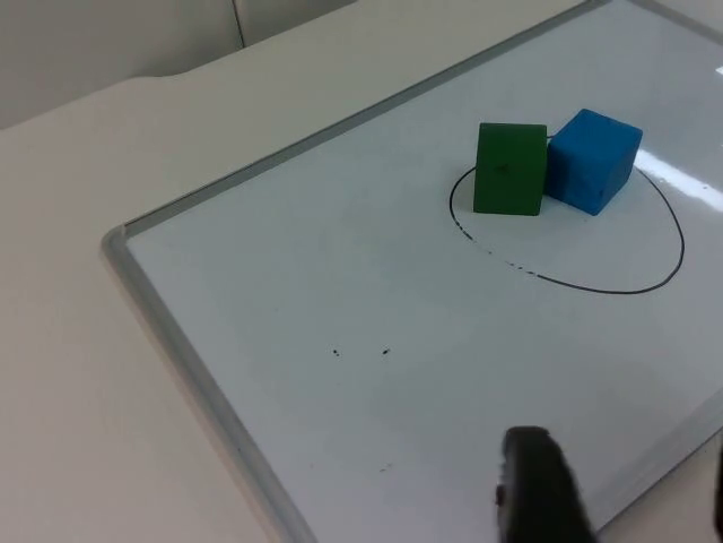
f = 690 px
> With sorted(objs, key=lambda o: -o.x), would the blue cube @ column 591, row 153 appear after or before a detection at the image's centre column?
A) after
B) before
B
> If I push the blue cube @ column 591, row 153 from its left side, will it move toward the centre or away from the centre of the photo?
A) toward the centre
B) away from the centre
B
